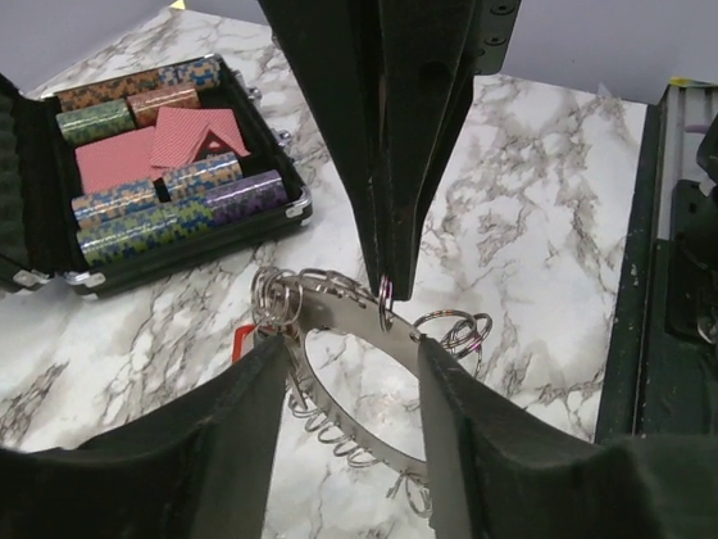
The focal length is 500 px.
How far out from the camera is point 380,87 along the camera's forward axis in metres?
0.13

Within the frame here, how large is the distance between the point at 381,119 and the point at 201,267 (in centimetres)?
34.2

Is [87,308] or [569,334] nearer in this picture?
[569,334]

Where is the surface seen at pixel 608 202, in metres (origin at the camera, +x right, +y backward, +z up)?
(0.246, -0.489, 0.066)

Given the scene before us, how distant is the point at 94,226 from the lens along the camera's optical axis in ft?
1.35

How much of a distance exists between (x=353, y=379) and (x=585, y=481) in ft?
1.11

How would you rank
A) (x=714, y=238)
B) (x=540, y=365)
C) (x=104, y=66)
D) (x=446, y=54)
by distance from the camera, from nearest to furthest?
1. (x=446, y=54)
2. (x=540, y=365)
3. (x=714, y=238)
4. (x=104, y=66)

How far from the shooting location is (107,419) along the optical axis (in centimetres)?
35.0

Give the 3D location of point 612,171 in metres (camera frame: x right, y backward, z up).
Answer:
(0.265, -0.519, 0.102)

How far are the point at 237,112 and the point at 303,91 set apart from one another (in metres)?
0.46

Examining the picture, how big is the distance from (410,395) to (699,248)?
281 millimetres

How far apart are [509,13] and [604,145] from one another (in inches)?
18.77

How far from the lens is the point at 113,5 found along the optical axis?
2.374 ft

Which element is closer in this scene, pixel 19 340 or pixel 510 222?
pixel 19 340

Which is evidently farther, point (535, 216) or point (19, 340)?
point (535, 216)

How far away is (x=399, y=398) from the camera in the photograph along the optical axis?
1.167 ft

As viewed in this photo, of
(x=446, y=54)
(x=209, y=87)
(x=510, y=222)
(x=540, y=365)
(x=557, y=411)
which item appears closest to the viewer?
(x=446, y=54)

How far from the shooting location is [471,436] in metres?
0.08

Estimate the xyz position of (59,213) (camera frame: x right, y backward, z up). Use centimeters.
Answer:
(-25.5, -43.3, 4.7)

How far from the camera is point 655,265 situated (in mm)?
434

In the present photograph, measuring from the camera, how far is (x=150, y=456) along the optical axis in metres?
0.06

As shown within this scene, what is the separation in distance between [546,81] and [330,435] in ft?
1.90

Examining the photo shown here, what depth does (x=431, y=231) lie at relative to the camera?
1.525 ft
